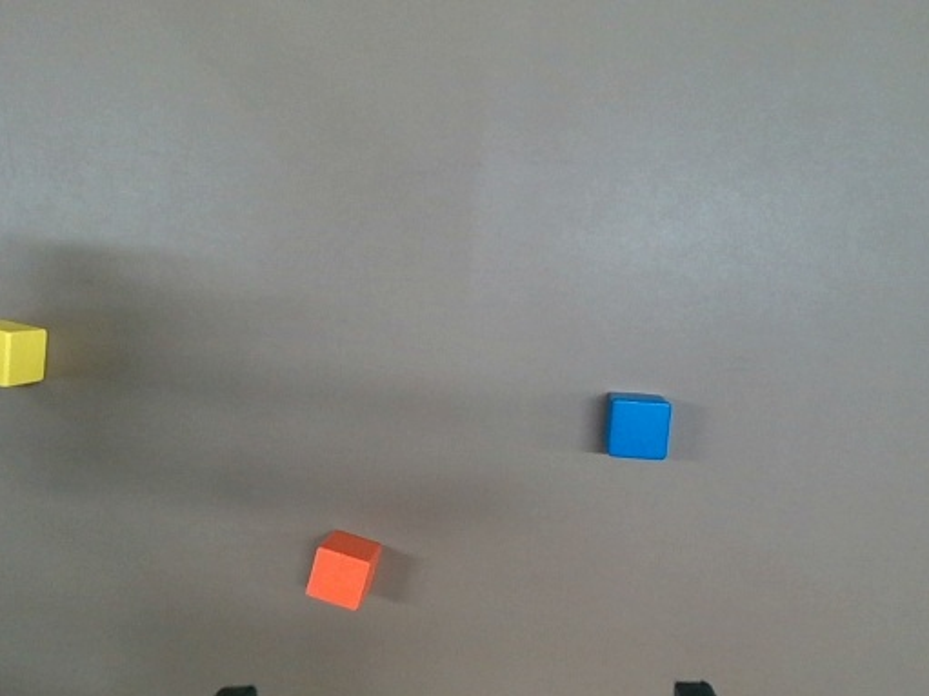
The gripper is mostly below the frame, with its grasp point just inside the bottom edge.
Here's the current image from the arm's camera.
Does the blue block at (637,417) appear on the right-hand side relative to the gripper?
Yes
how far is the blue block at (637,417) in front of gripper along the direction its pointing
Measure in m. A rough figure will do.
Estimated 0.43 m.
